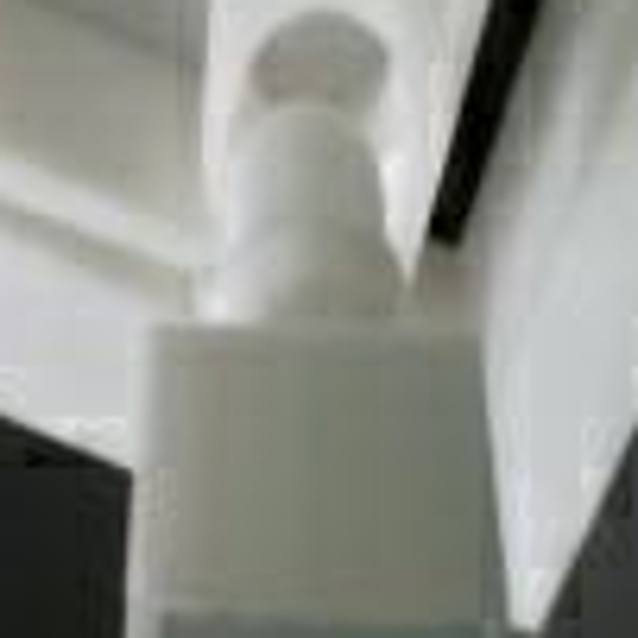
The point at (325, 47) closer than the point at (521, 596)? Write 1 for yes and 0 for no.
1
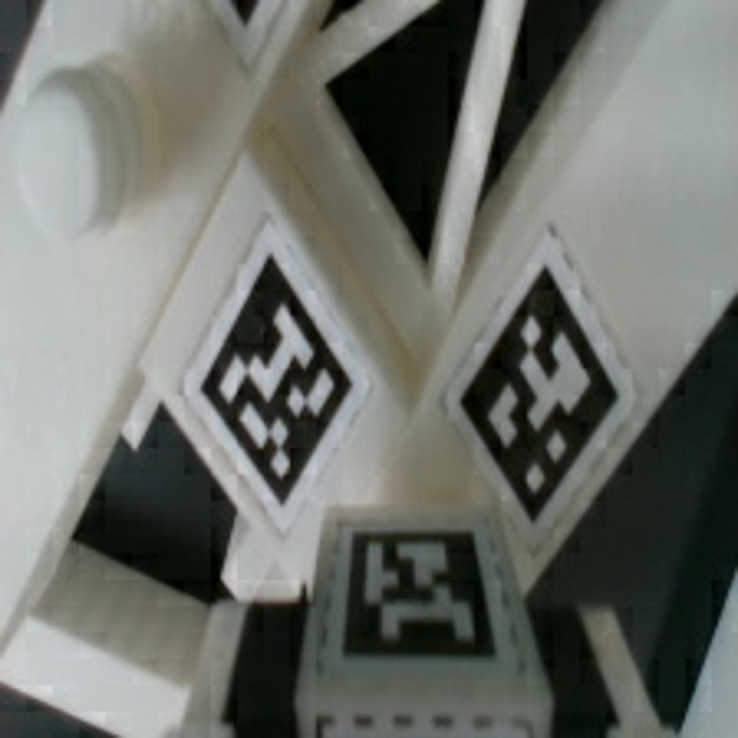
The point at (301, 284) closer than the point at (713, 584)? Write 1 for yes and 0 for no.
1
